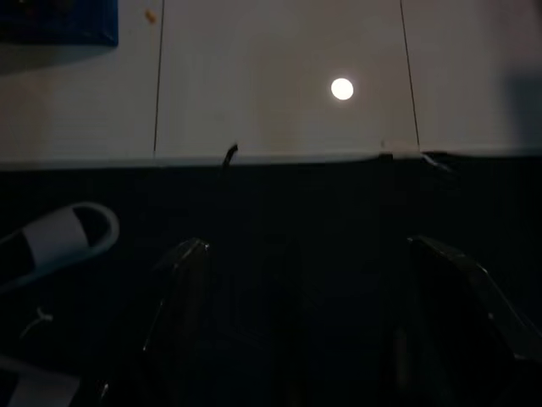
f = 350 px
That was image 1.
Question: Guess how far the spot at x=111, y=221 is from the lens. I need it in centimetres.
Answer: 59.2

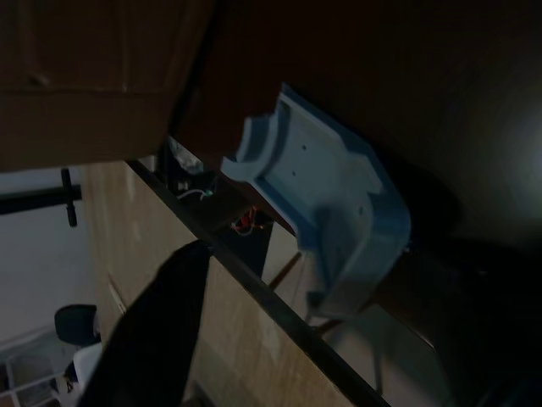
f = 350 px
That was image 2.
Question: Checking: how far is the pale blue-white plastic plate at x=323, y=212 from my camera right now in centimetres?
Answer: 14.0

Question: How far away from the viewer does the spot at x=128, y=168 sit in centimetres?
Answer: 33.6

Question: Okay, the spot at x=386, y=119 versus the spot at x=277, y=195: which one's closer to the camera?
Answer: spot at x=386, y=119

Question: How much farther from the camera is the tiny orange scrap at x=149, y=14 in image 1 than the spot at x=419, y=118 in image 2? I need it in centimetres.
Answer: 61.0

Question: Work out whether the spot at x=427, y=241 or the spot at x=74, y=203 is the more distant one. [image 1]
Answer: spot at x=74, y=203

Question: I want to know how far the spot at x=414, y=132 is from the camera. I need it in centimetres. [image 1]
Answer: 71.2

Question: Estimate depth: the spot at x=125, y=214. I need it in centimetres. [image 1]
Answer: 60.3

